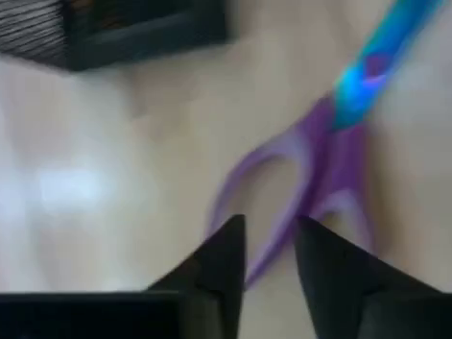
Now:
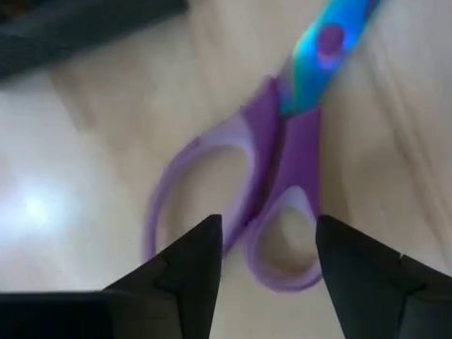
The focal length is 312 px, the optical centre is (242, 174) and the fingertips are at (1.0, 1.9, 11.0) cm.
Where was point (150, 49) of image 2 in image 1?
[199, 65]
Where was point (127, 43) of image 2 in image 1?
[180, 58]
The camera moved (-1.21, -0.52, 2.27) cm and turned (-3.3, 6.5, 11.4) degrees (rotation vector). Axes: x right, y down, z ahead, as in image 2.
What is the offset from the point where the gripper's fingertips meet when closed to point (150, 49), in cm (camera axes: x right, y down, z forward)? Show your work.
Match in image 1: (199, 65)
Lens distortion: small, but there's too little parallax to triangulate reliably
Depth ~ 13.1 cm
Right of the camera = (x - centre x) * depth / focal length = (150 - 242) * 13.1 / 312 = -3.9 cm
Down from the camera = (y - centre y) * depth / focal length = (49 - 174) * 13.1 / 312 = -5.2 cm
Offset = (right, down, depth) - fingertips = (-3.9, -5.2, 13.1) - (1.0, 1.9, 11.0) = (-4.9, -7.1, 2.1) cm
Between the fingers? no
